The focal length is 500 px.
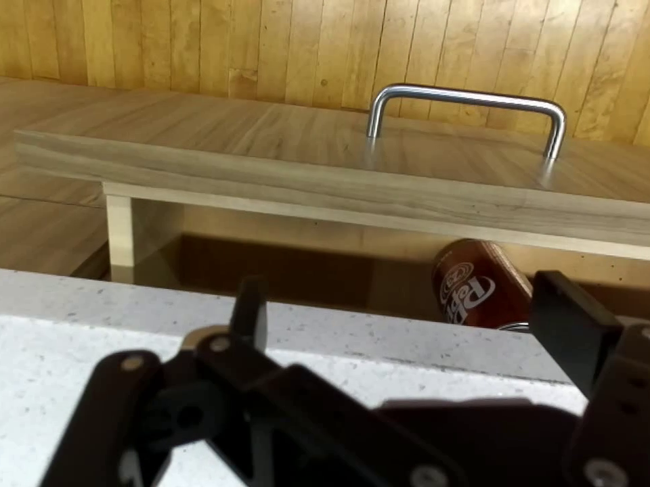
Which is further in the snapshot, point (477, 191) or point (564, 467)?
point (477, 191)

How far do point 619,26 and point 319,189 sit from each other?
98.0cm

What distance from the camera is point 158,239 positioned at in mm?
297

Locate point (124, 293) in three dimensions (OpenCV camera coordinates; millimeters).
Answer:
(-92, 23, 223)

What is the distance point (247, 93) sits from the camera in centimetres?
99.0

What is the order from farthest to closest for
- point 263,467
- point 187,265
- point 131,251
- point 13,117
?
point 13,117 > point 187,265 > point 131,251 > point 263,467

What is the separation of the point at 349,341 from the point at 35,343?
0.430 feet

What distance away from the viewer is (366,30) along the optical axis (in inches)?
37.43

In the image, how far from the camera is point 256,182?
0.719ft

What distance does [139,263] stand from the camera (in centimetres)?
26.7

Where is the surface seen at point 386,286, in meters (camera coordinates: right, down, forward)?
(0.044, 0.031, 0.359)

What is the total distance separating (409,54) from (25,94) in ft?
2.222

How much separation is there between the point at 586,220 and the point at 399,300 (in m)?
0.164

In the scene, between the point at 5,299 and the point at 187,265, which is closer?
the point at 5,299

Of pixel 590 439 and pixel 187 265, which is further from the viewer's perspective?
pixel 187 265

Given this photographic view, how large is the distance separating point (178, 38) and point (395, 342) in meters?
0.923

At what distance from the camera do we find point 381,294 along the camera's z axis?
0.361 meters

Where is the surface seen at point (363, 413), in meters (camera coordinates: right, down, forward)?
(0.007, 0.030, 0.087)

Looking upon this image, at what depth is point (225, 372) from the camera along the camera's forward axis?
0.344ft

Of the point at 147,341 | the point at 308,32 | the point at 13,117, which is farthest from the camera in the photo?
the point at 308,32

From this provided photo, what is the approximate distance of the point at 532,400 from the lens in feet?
0.678

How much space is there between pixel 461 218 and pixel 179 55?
0.901 meters

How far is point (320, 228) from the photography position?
13.58 inches
